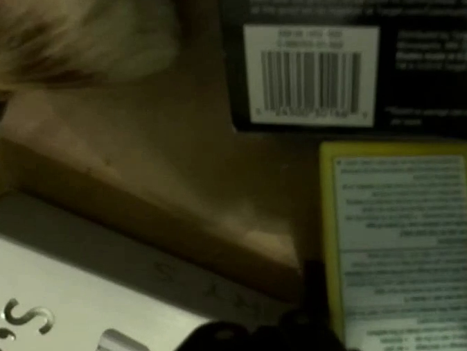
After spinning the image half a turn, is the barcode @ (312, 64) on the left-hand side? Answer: yes
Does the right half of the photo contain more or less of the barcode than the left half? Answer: more
